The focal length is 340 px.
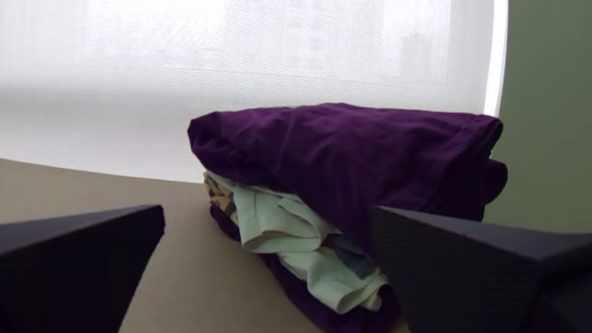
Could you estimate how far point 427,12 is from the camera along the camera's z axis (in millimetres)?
617

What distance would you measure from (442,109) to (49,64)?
2.766 feet

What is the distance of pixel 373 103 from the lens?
2.175 feet

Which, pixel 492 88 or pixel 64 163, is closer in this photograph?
pixel 64 163

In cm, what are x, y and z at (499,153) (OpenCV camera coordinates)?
(49.2, -1.8, 71.4)

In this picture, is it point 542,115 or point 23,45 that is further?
point 542,115

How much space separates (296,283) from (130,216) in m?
0.243

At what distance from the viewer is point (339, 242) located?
0.980 ft

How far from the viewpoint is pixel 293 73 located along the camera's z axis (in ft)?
2.035

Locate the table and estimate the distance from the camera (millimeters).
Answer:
[210,327], 253 millimeters

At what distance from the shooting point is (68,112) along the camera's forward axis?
1.881 feet

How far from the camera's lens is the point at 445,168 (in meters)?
0.242

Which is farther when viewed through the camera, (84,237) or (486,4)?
(486,4)

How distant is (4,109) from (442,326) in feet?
2.777

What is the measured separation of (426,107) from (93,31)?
2.300 ft

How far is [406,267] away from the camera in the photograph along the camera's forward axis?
87mm

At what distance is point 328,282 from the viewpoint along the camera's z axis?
0.926 ft

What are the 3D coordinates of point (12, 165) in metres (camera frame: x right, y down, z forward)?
(-0.535, 0.016, 0.480)
